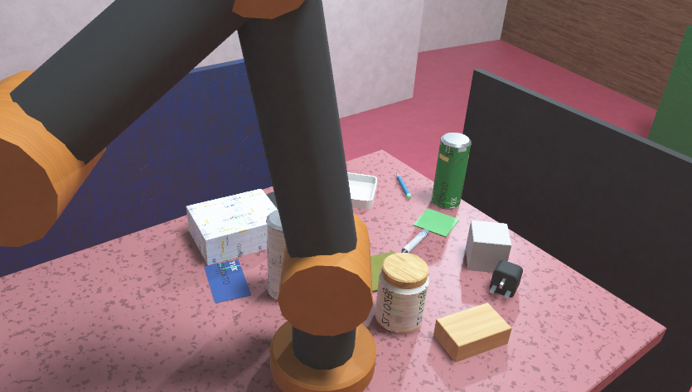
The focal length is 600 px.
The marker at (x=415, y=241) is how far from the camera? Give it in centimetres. It's roughly 99.8 cm from the lens.
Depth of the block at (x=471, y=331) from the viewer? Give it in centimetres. It's roughly 80.4 cm from the lens.
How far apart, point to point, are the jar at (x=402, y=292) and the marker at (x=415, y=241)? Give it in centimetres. Approximately 21.6 cm.
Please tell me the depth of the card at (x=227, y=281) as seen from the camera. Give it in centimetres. Around 90.8 cm.
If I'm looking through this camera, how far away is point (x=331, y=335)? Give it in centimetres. The depth is 67.7 cm.
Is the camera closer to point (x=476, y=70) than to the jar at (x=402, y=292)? No
